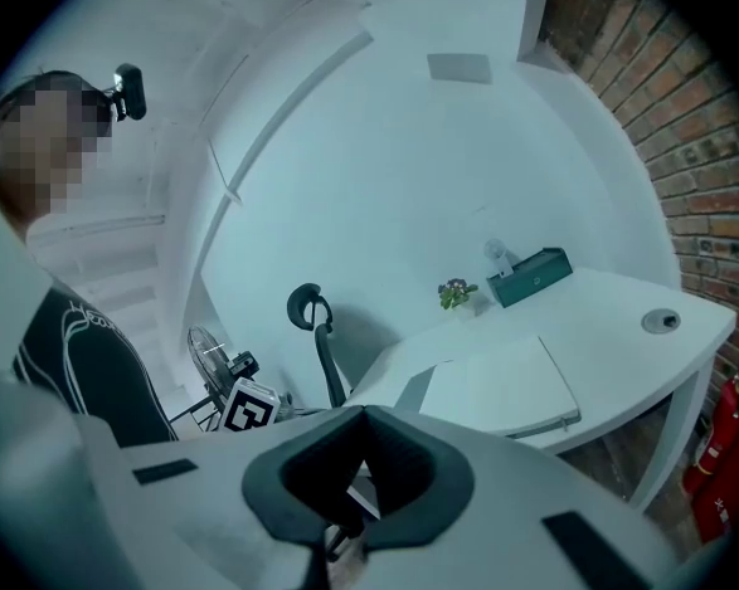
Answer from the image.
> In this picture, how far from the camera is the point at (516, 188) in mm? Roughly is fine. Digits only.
511
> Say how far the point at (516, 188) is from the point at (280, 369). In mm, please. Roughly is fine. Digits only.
1627
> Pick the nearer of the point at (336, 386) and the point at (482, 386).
point at (482, 386)
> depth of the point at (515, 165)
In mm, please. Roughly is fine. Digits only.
493
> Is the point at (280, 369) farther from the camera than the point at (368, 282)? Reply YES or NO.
YES.
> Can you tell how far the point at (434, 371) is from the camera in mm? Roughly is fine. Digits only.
398
